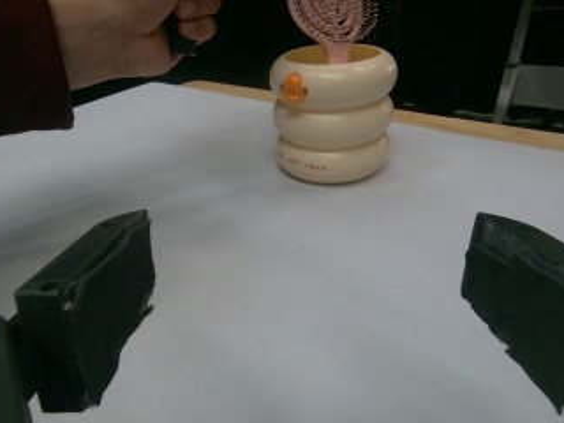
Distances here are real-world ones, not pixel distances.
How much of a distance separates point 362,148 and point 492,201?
0.349 feet

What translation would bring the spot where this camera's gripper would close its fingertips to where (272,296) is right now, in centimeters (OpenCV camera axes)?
(-1.1, 4.2, 11.5)

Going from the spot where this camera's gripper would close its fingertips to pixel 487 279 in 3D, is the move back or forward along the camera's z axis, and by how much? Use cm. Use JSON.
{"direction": "back", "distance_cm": 2.6}

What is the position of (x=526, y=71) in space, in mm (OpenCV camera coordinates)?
(902, -519, 1442)

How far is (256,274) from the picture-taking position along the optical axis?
0.245 m

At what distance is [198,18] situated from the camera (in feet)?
0.849

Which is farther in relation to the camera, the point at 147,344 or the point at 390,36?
the point at 390,36

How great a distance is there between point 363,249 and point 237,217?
10.1cm

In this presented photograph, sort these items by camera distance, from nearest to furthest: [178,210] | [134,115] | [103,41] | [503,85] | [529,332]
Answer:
[529,332], [103,41], [178,210], [134,115], [503,85]

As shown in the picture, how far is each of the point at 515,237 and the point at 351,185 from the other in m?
0.250

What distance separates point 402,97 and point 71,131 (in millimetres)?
1883

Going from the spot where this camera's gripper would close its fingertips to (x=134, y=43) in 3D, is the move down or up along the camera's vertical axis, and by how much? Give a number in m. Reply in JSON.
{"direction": "up", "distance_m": 0.117}

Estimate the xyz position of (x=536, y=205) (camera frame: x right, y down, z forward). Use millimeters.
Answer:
(188, -4, 289)

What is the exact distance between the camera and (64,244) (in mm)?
284

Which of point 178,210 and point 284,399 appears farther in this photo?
point 178,210

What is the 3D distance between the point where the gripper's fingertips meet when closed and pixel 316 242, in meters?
0.157

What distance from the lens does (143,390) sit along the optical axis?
0.182 meters

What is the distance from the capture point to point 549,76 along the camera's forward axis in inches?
55.36

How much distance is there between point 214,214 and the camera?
1.001ft

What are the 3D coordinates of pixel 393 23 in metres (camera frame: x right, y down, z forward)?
(0.548, -0.922, 1.895)

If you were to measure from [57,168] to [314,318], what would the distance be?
1.102 feet

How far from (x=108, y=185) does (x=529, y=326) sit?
35.6cm

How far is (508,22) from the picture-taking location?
161.8 cm

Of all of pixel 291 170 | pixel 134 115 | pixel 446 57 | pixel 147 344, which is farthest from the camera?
pixel 446 57

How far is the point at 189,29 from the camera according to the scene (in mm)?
259

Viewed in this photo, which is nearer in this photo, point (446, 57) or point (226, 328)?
point (226, 328)

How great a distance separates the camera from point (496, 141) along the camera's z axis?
38.0 centimetres
